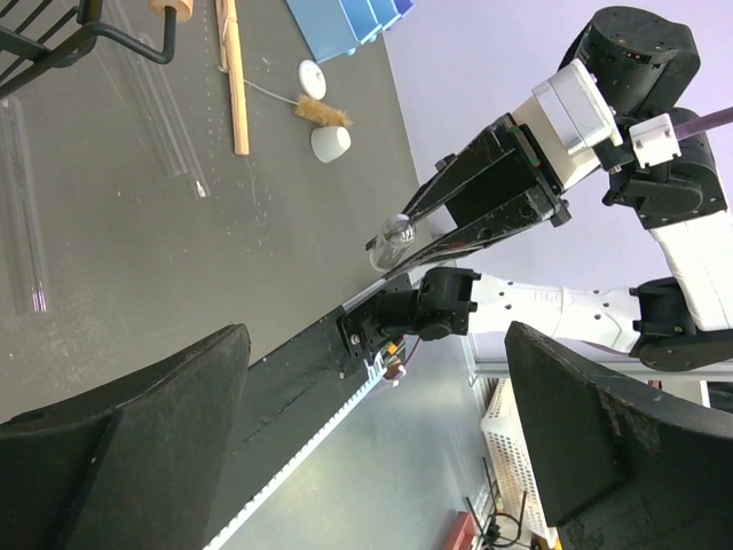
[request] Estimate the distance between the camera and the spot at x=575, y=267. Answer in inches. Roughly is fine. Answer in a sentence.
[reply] The distance from the camera to the spot at x=575, y=267 comes out to 32 in.
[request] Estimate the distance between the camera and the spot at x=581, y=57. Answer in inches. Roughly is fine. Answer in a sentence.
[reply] The distance from the camera to the spot at x=581, y=57 comes out to 11 in.
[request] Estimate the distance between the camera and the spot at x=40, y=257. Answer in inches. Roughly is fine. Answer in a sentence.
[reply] The distance from the camera to the spot at x=40, y=257 comes out to 12 in.
